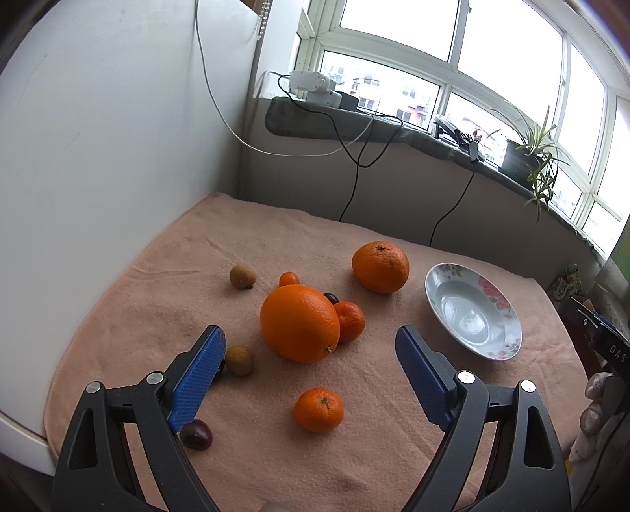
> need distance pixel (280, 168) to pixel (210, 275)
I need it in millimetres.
roughly 347 mm
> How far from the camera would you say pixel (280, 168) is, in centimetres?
Depth: 52.5 cm.
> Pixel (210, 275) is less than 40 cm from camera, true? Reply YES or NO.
YES
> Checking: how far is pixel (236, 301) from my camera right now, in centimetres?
Depth: 25.0 cm.
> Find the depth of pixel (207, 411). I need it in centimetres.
About 15.2 cm.
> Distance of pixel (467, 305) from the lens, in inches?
The depth is 12.2 in.
